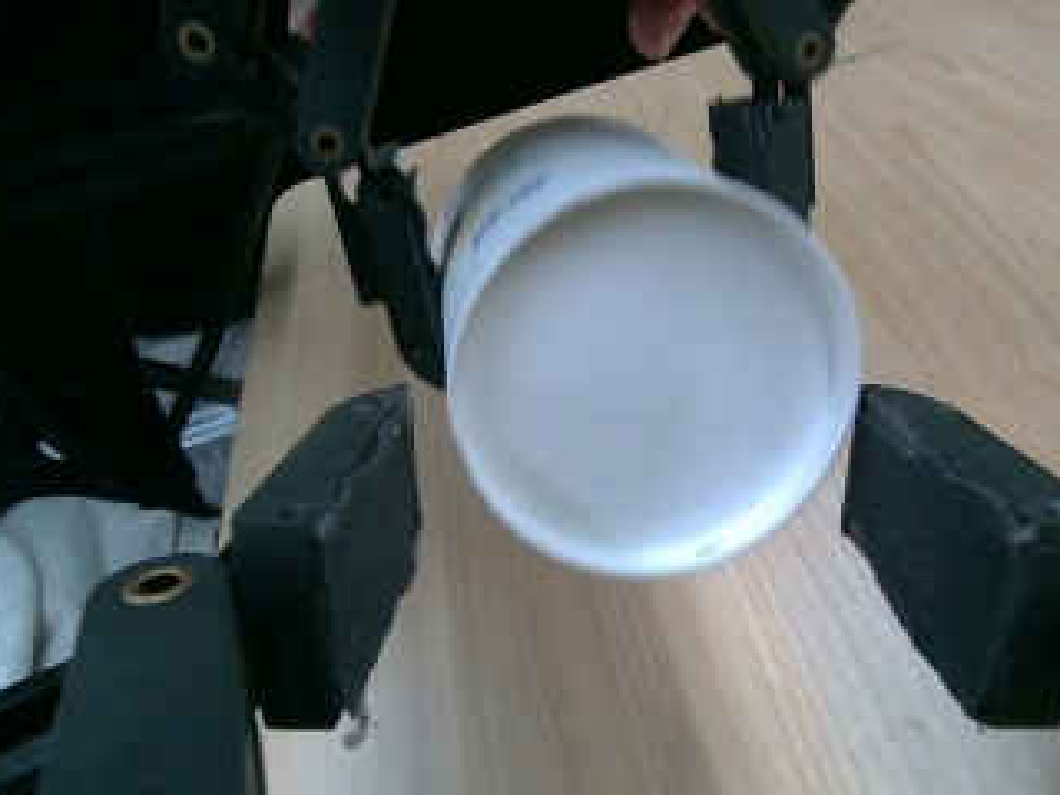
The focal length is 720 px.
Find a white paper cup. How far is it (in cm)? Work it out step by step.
Position in the image: (650, 322)
Opposite edges: (448, 362), (857, 326)
Span in the image = √((857 - 448)² + (362 - 326)²) = 411 px
Actual span ≈ 5.4 cm
Distance from the camera = focal length · actual span / span in the image = 720 · 5.4 / 411 = 9.5 cm
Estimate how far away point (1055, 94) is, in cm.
35.6
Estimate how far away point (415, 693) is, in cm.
21.7
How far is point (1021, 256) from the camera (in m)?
0.285
